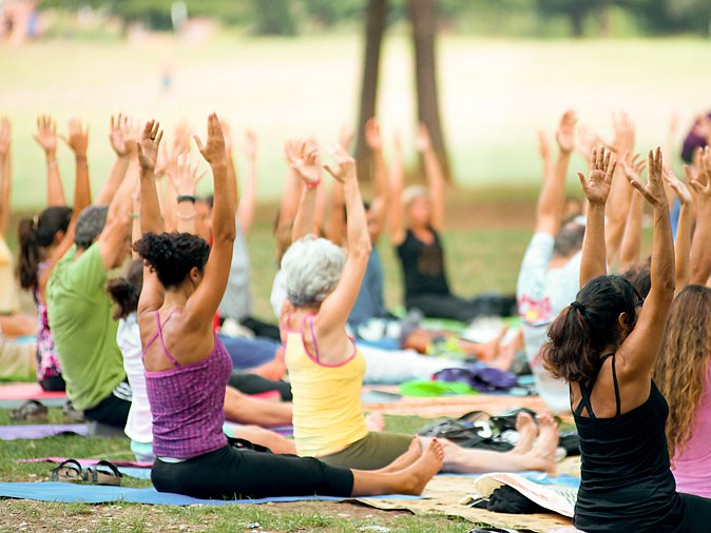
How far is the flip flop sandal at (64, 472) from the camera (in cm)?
1185.2
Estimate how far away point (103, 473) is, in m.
11.71
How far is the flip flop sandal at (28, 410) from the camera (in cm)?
1557.0
